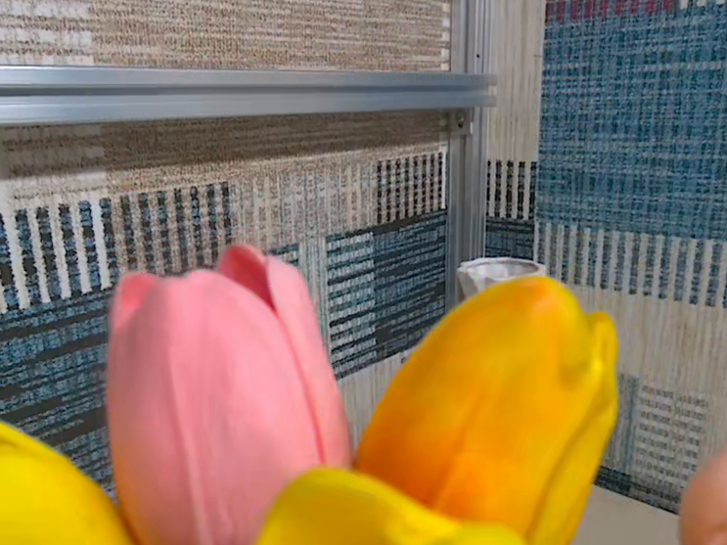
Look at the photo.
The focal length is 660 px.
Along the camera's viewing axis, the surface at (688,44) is 61 cm out.
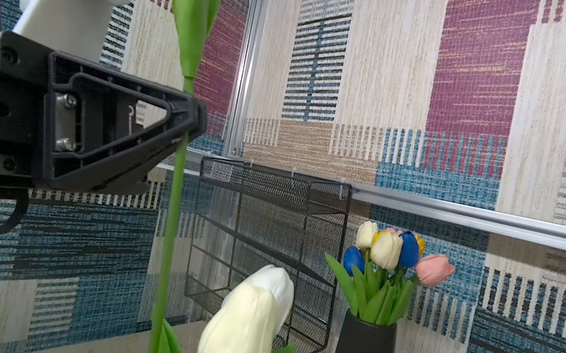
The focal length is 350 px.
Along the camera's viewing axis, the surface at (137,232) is 82 cm out.
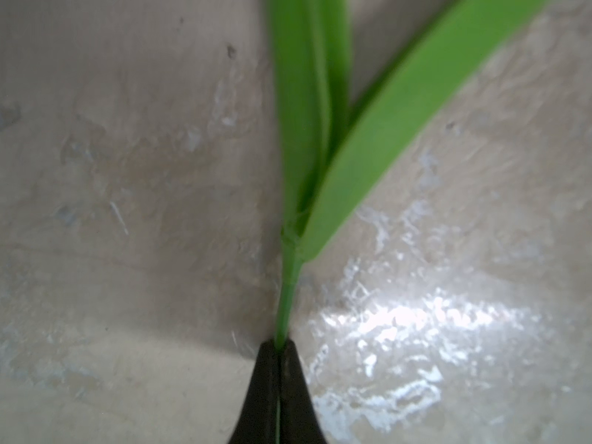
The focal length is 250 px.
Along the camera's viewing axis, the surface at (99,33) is 7 cm out.
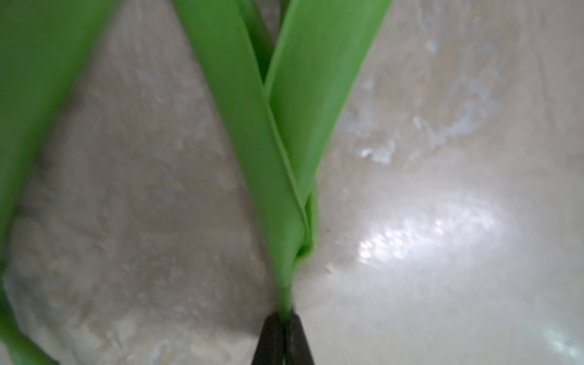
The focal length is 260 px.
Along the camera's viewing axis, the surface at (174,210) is 8 cm out.
